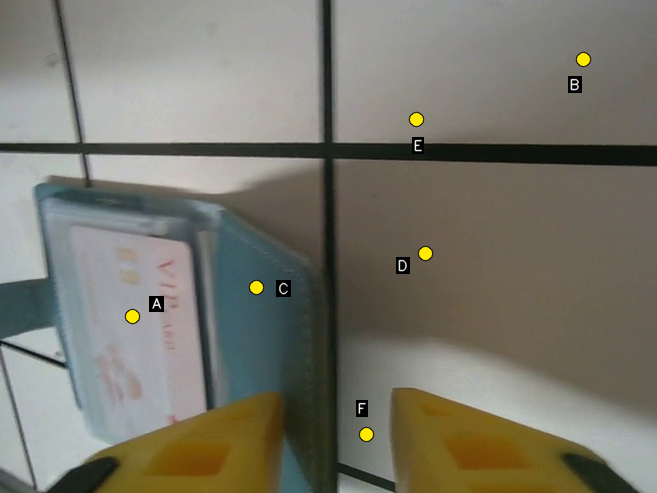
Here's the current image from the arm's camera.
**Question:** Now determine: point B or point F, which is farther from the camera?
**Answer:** point F

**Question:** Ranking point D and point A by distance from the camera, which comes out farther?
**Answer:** point A

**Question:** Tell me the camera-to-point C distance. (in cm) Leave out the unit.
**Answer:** 10.0

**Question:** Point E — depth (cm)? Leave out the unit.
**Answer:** 9.9

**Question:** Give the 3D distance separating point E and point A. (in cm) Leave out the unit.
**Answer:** 11.3

